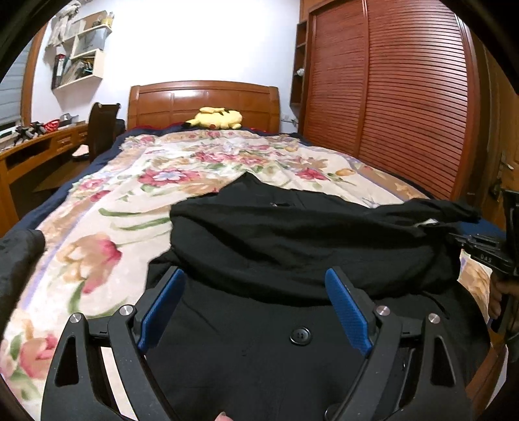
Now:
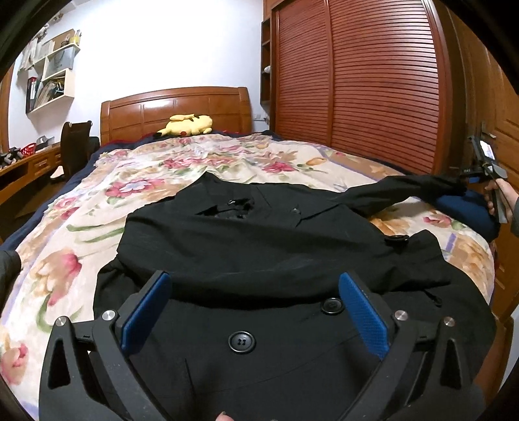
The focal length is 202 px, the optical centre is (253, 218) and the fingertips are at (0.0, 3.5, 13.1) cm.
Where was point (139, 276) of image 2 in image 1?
[199, 270]
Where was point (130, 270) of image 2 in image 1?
[188, 264]
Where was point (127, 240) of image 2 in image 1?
[180, 234]
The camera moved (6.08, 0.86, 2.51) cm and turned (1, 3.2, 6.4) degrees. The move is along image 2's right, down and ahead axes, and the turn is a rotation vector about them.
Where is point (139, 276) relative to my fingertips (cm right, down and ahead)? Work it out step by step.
In image 1: (199, 270)
Lens distortion: too large to triangulate
Depth ~ 19.8 cm
Right of the camera ~ -13.1 cm
Down from the camera ~ 6.7 cm
From the fingertips = (right, down, depth) - fingertips = (-13.1, 6.7, 19.8) - (0.0, 3.5, 13.1) = (-13.1, 3.2, 6.7) cm
Between the fingers? no
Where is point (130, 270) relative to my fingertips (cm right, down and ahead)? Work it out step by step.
In image 1: (188, 264)
Lens distortion: too large to triangulate
Depth ~ 20.3 cm
Right of the camera ~ -14.9 cm
Down from the camera ~ 6.3 cm
From the fingertips = (right, down, depth) - fingertips = (-14.9, 6.3, 20.3) - (0.0, 3.5, 13.1) = (-14.9, 2.8, 7.2) cm
Between the fingers? no
